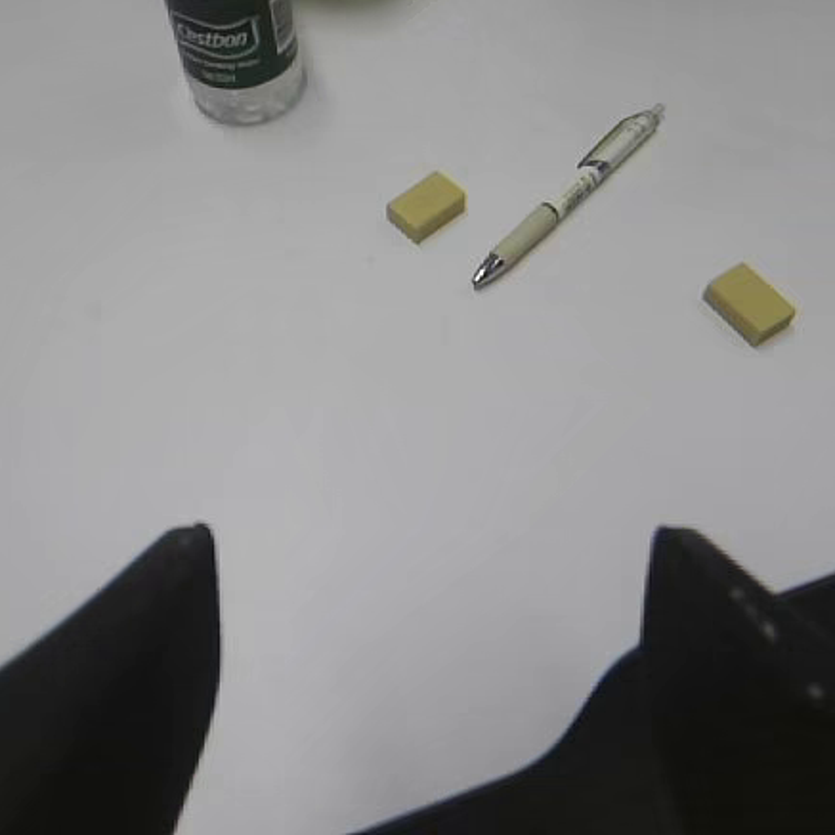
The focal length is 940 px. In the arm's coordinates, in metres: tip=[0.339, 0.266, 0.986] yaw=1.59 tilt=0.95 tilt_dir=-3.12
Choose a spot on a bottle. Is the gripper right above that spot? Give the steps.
Bottle: at (230, 16)
Going straight down, the gripper lands at: (418, 815)
Offset right in the image: about -0.086 m
Offset up in the image: about 0.314 m
Image right, in the arm's axes = (cos(yaw), sin(yaw)) = (cos(1.59), sin(1.59)) = (-0.019, 1.000)
Image up, in the arm's axes = (-sin(yaw), cos(yaw)) = (-1.000, -0.019)
Move = offset right * image right + offset up * image up = -0.086 * (-0.019, 1.000) + 0.314 * (-1.000, -0.019) = (-0.312, -0.092) m
New position = tip + move = (0.339, 0.266) + (-0.312, -0.092) = (0.027, 0.174) m
Distance to move = sqrt((-0.312)^2 + (-0.092)^2) = 0.325 m
Lined up (within 0.02 m)? 0.325 >= 0.02, so no
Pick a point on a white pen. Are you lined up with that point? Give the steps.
White pen: at (564, 199)
Going straight down, the gripper lands at: (418, 815)
Offset right in the image: about 0.068 m
Offset up in the image: about 0.258 m
Image right, in the arm's axes = (cos(yaw), sin(yaw)) = (cos(1.59), sin(1.59)) = (-0.019, 1.000)
Image up, in the arm's axes = (-sin(yaw), cos(yaw)) = (-1.000, -0.019)
Move = offset right * image right + offset up * image up = 0.068 * (-0.019, 1.000) + 0.258 * (-1.000, -0.019) = (-0.259, 0.063) m
New position = tip + move = (0.339, 0.266) + (-0.259, 0.063) = (0.080, 0.329) m
Distance to move = sqrt((-0.259)^2 + 0.063^2) = 0.267 m
Lined up (within 0.02 m)? 0.267 >= 0.02, so no
